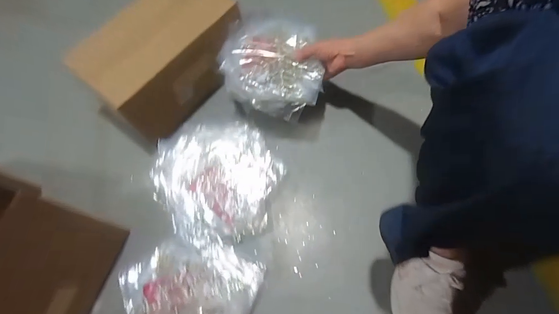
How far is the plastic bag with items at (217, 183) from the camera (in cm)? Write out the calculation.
Edges: (151, 173), (284, 173)
True size ≈ 28.8 cm
Size in the image = 284 - 151 = 133 px
Focal length ≈ 290 px
Distance from the camera = focal length * true size / size in the image = 290 * 28.8 / 133 = 62.8 cm
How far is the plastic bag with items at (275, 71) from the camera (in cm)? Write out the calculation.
Edges: (219, 69), (324, 69)
True size ≈ 22.8 cm
Size in the image = 324 - 219 = 105 px
Distance from the camera = focal length * true size / size in the image = 290 * 22.8 / 105 = 63.0 cm
